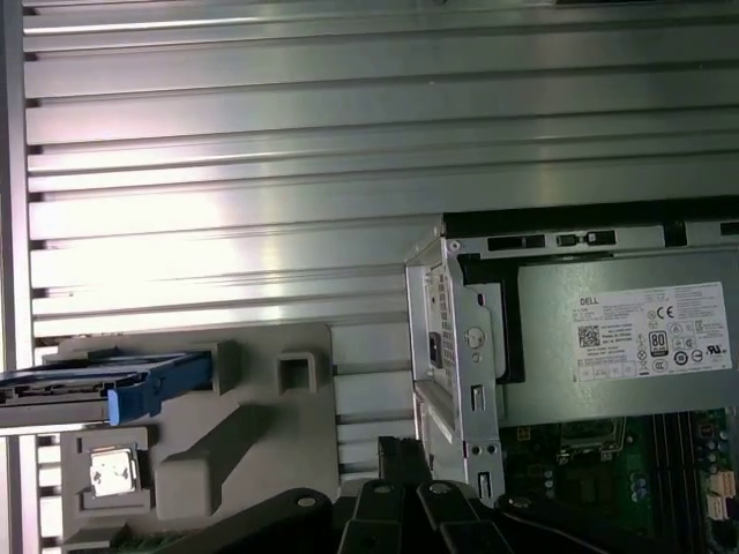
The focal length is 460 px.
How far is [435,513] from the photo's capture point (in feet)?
0.33

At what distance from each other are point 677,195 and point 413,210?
228 mm

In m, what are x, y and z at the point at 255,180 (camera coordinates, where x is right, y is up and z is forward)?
(-0.095, 0.085, 0.380)

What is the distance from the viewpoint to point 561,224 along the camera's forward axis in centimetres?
21.1

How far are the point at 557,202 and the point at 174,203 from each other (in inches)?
12.63

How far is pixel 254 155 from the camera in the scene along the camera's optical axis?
381mm

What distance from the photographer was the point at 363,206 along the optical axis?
1.251 feet

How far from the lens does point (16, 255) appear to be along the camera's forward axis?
0.37 meters

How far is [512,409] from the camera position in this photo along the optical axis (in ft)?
0.71

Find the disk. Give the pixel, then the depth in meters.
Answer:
(98, 387), 0.217 meters

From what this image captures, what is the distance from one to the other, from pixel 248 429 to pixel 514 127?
12.87 inches

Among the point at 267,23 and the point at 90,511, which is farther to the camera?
the point at 267,23

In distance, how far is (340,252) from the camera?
1.243ft

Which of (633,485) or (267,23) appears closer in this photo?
(633,485)

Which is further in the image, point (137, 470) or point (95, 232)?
point (95, 232)

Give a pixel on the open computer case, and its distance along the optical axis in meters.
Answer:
(456, 347), 0.203 meters

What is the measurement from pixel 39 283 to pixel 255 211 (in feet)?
0.61

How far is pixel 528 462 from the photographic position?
1.160 ft

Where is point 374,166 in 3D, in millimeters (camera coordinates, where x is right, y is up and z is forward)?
(4, 98, 383)
